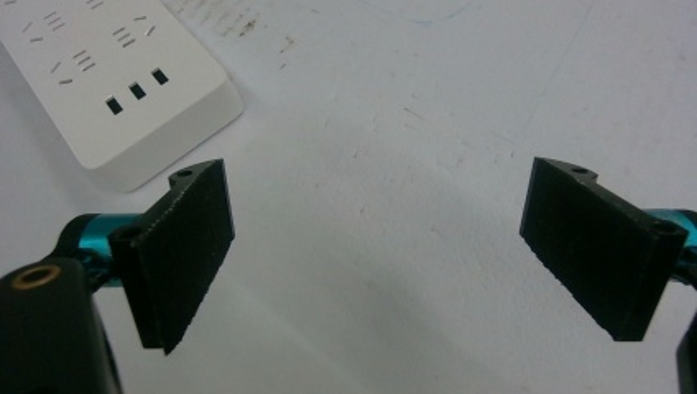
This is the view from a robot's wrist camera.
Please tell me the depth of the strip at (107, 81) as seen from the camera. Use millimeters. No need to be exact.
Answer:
approximately 193 mm
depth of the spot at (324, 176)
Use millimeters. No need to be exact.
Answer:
approximately 198 mm
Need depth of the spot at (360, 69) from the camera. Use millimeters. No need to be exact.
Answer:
approximately 226 mm
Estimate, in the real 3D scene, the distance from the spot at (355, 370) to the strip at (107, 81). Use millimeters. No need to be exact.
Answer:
approximately 198 mm
